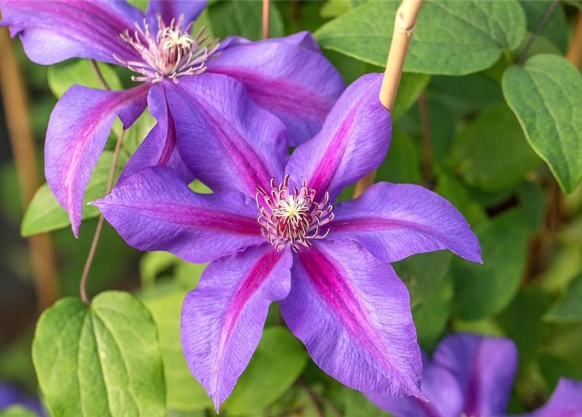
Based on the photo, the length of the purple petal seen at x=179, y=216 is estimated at 0.059 meters.
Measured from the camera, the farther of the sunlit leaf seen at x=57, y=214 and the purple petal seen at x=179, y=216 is the sunlit leaf.
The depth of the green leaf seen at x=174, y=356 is 0.434 meters.
